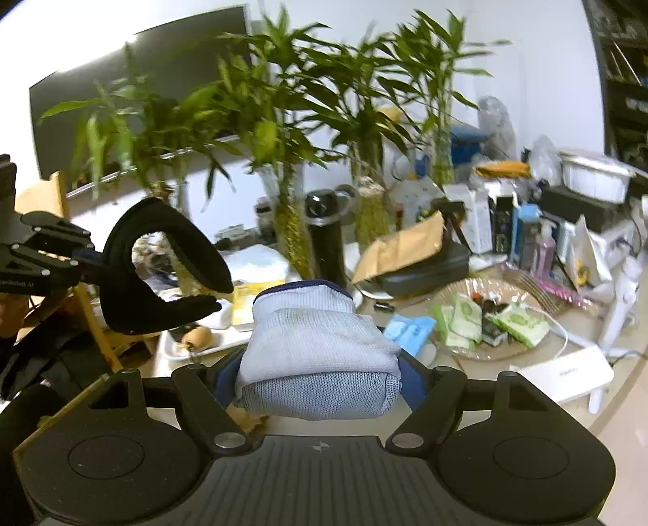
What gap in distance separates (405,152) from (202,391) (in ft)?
2.533

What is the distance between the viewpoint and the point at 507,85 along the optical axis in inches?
39.93

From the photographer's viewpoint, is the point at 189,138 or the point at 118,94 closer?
the point at 118,94

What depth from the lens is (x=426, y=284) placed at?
57.5cm

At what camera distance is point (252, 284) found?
0.627 metres

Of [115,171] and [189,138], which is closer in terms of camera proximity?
[189,138]

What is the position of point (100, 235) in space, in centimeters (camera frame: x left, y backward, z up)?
(90.1, -99.4, 19.1)

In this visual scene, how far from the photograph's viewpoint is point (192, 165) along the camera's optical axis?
40.45 inches

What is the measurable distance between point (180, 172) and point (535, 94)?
142.8 cm

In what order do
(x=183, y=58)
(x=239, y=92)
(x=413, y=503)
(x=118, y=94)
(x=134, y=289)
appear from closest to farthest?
1. (x=413, y=503)
2. (x=134, y=289)
3. (x=118, y=94)
4. (x=239, y=92)
5. (x=183, y=58)

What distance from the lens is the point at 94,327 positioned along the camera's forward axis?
63.2 centimetres

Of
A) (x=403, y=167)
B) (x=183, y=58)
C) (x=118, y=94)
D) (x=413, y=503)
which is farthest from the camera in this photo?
(x=403, y=167)

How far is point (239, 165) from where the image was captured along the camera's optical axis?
1066 mm

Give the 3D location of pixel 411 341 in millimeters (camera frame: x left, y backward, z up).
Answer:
(-128, -413, -84)

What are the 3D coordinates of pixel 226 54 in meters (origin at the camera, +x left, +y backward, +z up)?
(0.337, -0.818, 0.814)

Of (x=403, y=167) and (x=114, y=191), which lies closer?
(x=114, y=191)

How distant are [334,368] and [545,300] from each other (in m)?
0.556

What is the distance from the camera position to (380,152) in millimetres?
722

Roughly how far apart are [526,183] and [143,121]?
0.980m

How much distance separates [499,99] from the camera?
109.1 centimetres

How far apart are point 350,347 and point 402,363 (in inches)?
0.90

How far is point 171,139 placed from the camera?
1.629 ft

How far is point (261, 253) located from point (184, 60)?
0.801 meters
